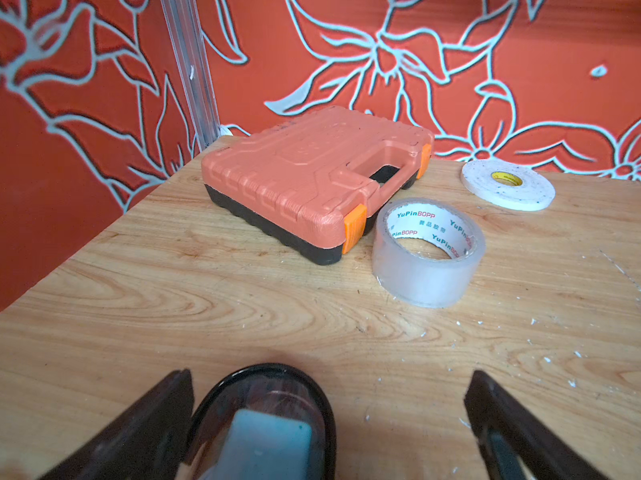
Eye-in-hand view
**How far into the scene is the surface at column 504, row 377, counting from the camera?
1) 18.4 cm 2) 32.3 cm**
1

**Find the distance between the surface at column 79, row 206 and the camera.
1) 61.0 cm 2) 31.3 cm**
2

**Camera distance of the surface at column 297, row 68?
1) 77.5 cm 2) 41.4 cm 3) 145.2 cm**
2

